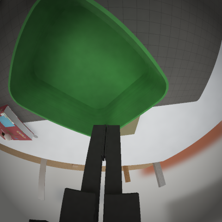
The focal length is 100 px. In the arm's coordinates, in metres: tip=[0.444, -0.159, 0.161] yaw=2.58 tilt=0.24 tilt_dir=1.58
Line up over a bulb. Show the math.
Bulb: pixel (6, 136)
Going straight down, the gripper lands at: (103, 90)
Error right in the image ≈ -0.337 m
Error up in the image ≈ -0.087 m
Image right, in the arm's axes = (cos(yaw), sin(yaw)) = (cos(2.58), sin(2.58)) = (-0.846, 0.533)
Image up, in the arm's axes = (-sin(yaw), cos(yaw)) = (-0.533, -0.846)
Move = error right × image right + error up × image up = -0.337 × (-0.846, 0.533) + (-0.087) × (-0.533, -0.846) = (0.331, -0.106) m
Goal = tip + move = (0.444, -0.159) + (0.331, -0.106) = (0.775, -0.265) m
Distance to move = √(0.331² + (-0.106)²) = 0.348 m
Lined up before moving (within 0.02 m)? 0.348 ≥ 0.02, so no
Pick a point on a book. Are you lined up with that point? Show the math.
Book: pixel (8, 124)
Going straight down, the gripper lands at: (103, 90)
Error right in the image ≈ -0.285 m
Error up in the image ≈ -0.045 m
Image right, in the arm's axes = (cos(yaw), sin(yaw)) = (cos(2.58), sin(2.58)) = (-0.846, 0.533)
Image up, in the arm's axes = (-sin(yaw), cos(yaw)) = (-0.533, -0.846)
Move = error right × image right + error up × image up = -0.285 × (-0.846, 0.533) + (-0.045) × (-0.533, -0.846) = (0.265, -0.114) m
Goal = tip + move = (0.444, -0.159) + (0.265, -0.114) = (0.709, -0.273) m
Distance to move = √(0.265² + (-0.114)²) = 0.288 m
Lined up (within 0.02 m)? 0.288 ≥ 0.02, so no
